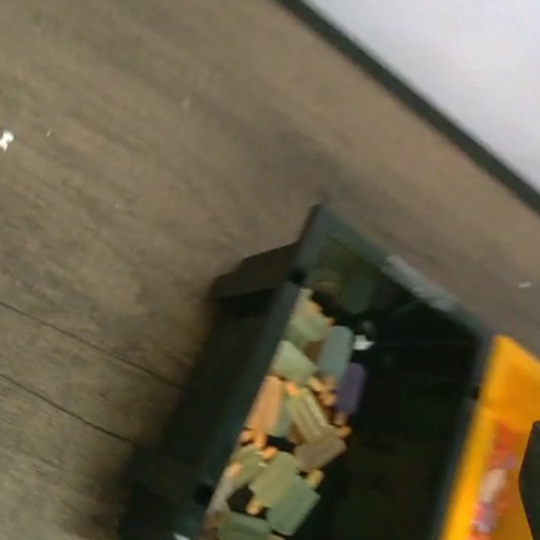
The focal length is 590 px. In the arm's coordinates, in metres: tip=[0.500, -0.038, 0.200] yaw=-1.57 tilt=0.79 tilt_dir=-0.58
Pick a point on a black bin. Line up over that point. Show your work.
Black bin: at (214, 379)
Spot straight below the gripper: (42, 405)
Offset right in the picture: about 0.065 m
Offset up in the picture: about 0.011 m
Picture right, in the arm's axes = (cos(yaw), sin(yaw)) = (cos(-1.57), sin(-1.57)) = (0.001, -1.000)
Picture up, in the arm's axes = (-sin(yaw), cos(yaw)) = (1.000, 0.001)
Move = offset right * picture right + offset up * picture up = 0.065 * (0.001, -1.000) + 0.011 * (1.000, 0.001) = (0.011, -0.065) m
Goal = tip + move = (0.500, -0.038) + (0.011, -0.065) = (0.511, -0.103) m
Length of the move = sqrt(0.011^2 + (-0.065)^2) = 0.066 m
Lined up already (within 0.02 m)? 0.066 >= 0.02, so no
